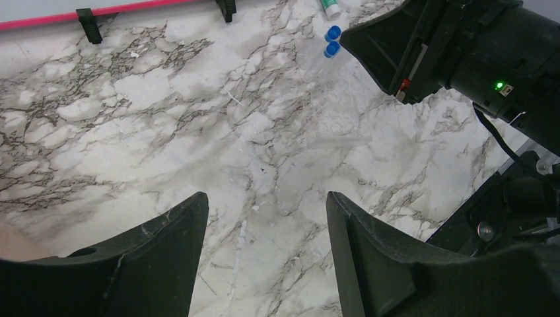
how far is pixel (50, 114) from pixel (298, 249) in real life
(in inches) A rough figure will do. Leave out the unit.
12
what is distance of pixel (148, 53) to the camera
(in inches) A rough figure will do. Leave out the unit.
13
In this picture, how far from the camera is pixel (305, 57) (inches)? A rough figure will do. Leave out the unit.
15
